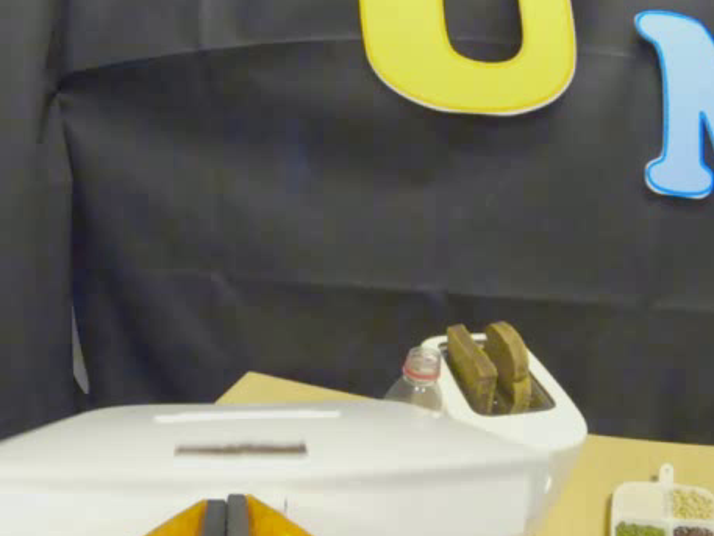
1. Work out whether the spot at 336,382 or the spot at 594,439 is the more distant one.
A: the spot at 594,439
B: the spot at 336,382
B
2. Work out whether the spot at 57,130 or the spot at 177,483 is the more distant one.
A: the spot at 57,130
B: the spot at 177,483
A
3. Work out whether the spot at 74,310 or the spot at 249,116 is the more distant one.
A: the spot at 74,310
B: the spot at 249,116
A
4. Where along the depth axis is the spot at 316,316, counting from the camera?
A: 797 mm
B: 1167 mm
A
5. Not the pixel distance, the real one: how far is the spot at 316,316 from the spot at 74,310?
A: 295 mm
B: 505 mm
B
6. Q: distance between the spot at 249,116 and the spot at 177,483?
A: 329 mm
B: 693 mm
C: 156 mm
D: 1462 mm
B
